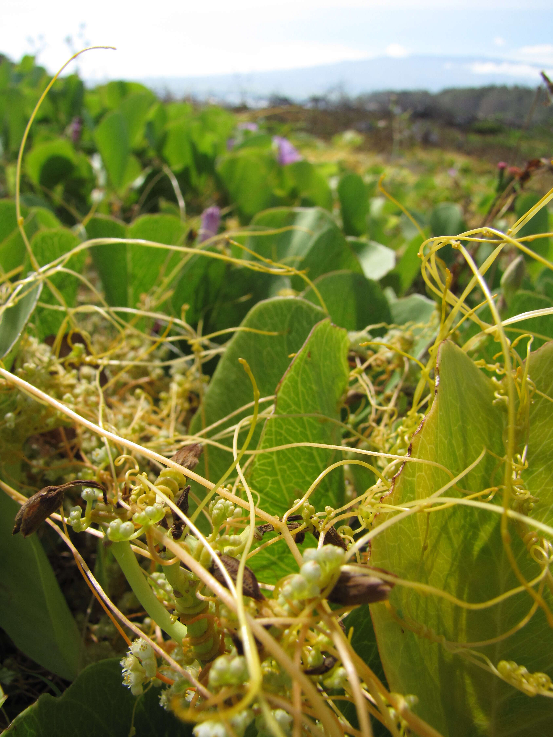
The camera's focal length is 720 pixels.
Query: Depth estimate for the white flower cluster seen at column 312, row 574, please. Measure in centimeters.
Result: approximately 11.6 cm
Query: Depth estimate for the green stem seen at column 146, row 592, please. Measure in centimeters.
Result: approximately 14.3 cm
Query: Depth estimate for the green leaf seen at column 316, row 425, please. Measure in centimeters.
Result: approximately 18.7 cm
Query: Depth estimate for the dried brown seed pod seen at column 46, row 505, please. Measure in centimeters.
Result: approximately 14.6 cm
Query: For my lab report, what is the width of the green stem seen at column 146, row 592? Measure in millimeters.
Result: approximately 3 mm
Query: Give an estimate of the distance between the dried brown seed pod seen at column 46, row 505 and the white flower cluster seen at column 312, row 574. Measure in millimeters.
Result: approximately 61 mm
